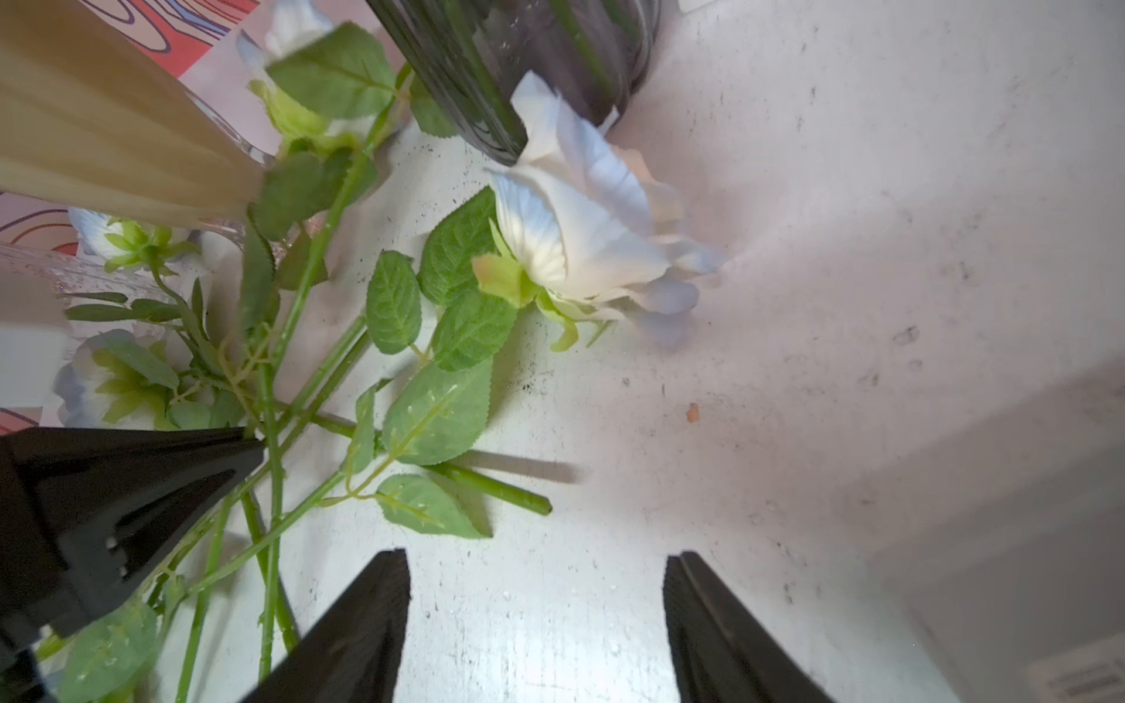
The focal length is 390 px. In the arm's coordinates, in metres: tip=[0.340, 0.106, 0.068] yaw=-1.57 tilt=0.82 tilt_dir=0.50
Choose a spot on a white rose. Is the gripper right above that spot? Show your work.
White rose: pixel (599, 242)
Spot straight below the gripper: (619, 531)
Gap right in the image: about 0.013 m (measured in the arm's xy plane; from this camera angle, the point appears left of the landing spot)
Gap up in the image: about 0.083 m
Image right, in the arm's axes = (cos(yaw), sin(yaw)) = (cos(-1.57), sin(-1.57)) = (0.001, -1.000)
Image up, in the arm's axes = (-sin(yaw), cos(yaw)) = (1.000, 0.001)
Move = gap right * image right + gap up * image up = 0.013 * (0.001, -1.000) + 0.083 * (1.000, 0.001) = (0.083, -0.013) m
Target = tip + move = (0.340, 0.106) + (0.083, -0.013) = (0.423, 0.093) m
Distance to move = sqrt(0.083^2 + (-0.013)^2) = 0.084 m
Lined up (within 0.02 m)? 0.084 >= 0.02, so no
